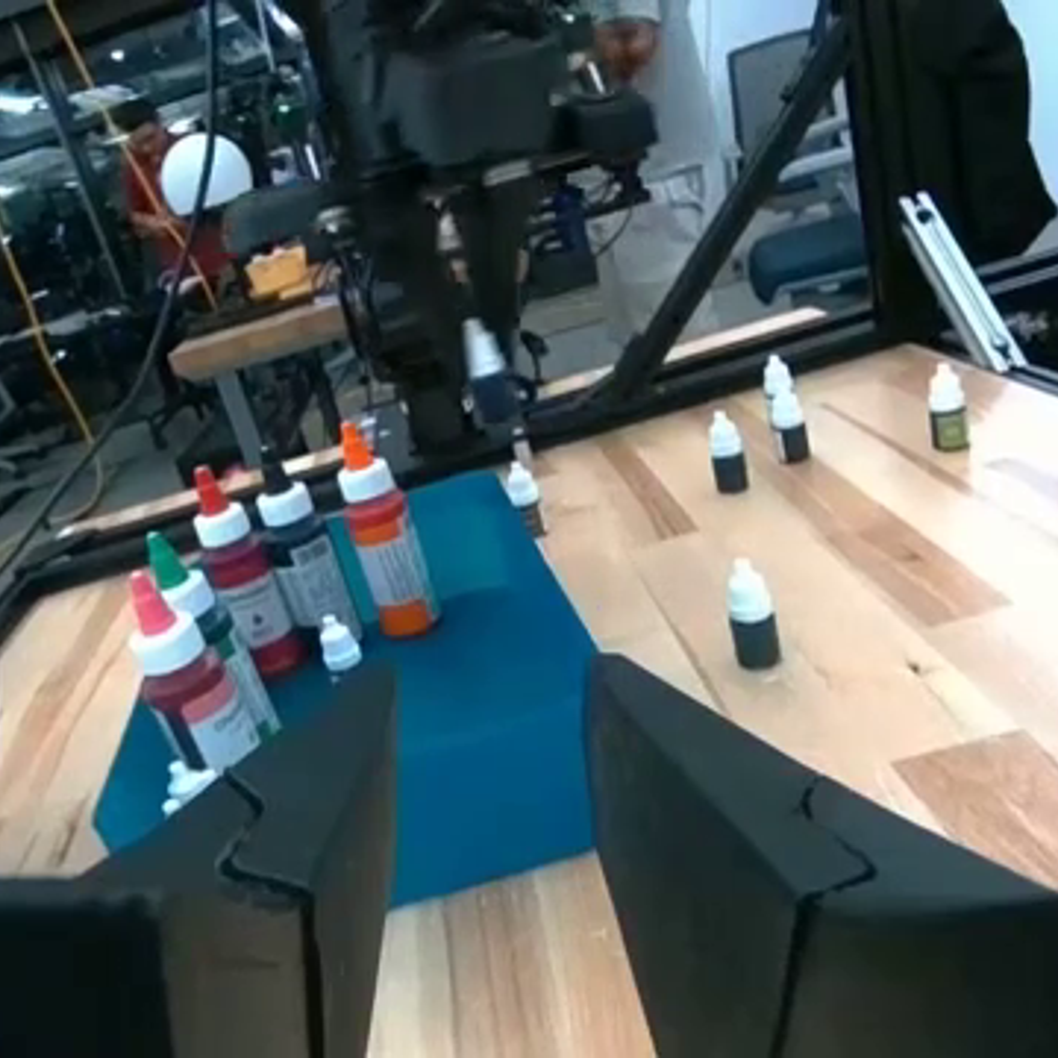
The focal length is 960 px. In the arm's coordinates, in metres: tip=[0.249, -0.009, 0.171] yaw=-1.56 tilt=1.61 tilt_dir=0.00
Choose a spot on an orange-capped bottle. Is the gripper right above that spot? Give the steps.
Orange-capped bottle: pixel (380, 524)
Where the gripper would land: below the picture
Offset right in the picture ≈ -0.051 m
Offset up in the picture ≈ 0.369 m
Picture right, in the arm's axes = (cos(yaw), sin(yaw)) = (cos(-1.56), sin(-1.56)) = (0.011, -1.000)
Picture up, in the arm's axes = (-sin(yaw), cos(yaw)) = (1.000, 0.011)
Move = offset right * picture right + offset up * picture up = -0.051 * (0.011, -1.000) + 0.369 * (1.000, 0.011) = (0.368, 0.055) m
New position = tip + move = (0.249, -0.009) + (0.368, 0.055) = (0.617, 0.046) m
Distance to move = sqrt(0.368^2 + 0.055^2) = 0.372 m
Lined up (within 0.02 m)? 0.372 >= 0.02, so no
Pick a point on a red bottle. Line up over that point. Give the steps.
Red bottle: pixel (236, 559)
Where the gripper would land: below the picture
Offset right in the picture ≈ -0.125 m
Offset up in the picture ≈ 0.357 m
Picture right, in the arm's axes = (cos(yaw), sin(yaw)) = (cos(-1.56), sin(-1.56)) = (0.011, -1.000)
Picture up, in the arm's axes = (-sin(yaw), cos(yaw)) = (1.000, 0.011)
Move = offset right * picture right + offset up * picture up = -0.125 * (0.011, -1.000) + 0.357 * (1.000, 0.011) = (0.356, 0.129) m
New position = tip + move = (0.249, -0.009) + (0.356, 0.129) = (0.605, 0.120) m
Distance to move = sqrt(0.356^2 + 0.129^2) = 0.379 m
Lined up before moving (within 0.02 m)? 0.379 >= 0.02, so no
